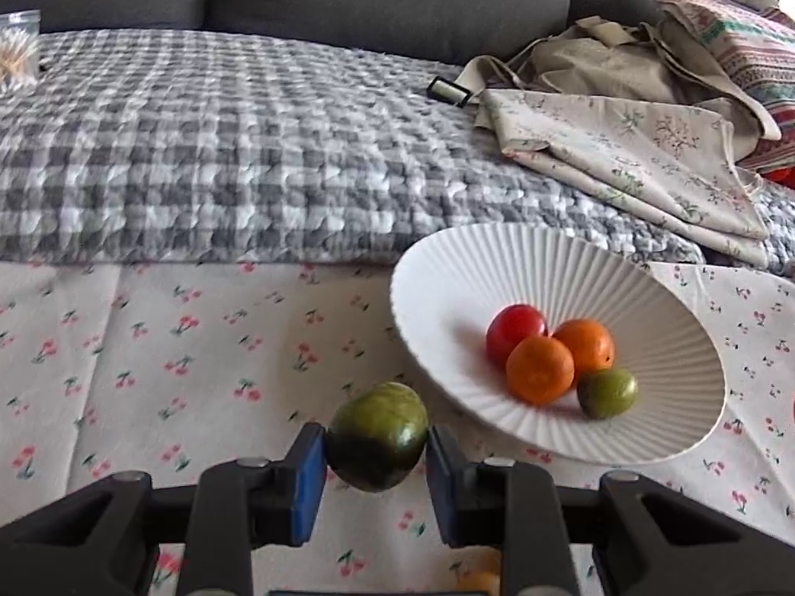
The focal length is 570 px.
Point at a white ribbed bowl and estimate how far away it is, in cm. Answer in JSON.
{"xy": [454, 277], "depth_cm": 36.3}
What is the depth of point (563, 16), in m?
0.821
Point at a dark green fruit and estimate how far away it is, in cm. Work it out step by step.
Pixel: (378, 432)
Edge pixels: (338, 476), (419, 396)
Span in pixels = sqrt((419 - 338)^2 + (476 - 396)^2) = 114 px
Real span ≈ 3.0 cm
Distance from the camera = focal length * real span / span in pixels = 570 * 3.0 / 114 = 15.0 cm
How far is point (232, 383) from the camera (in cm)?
29.5
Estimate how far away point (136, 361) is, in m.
0.296
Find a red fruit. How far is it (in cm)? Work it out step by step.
Pixel: (518, 322)
Edge pixels: (486, 352), (538, 310)
Span in pixels = sqrt((538 - 486)^2 + (352 - 310)^2) = 67 px
Real span ≈ 3.9 cm
Distance from the camera = focal length * real span / span in pixels = 570 * 3.9 / 67 = 33.2 cm
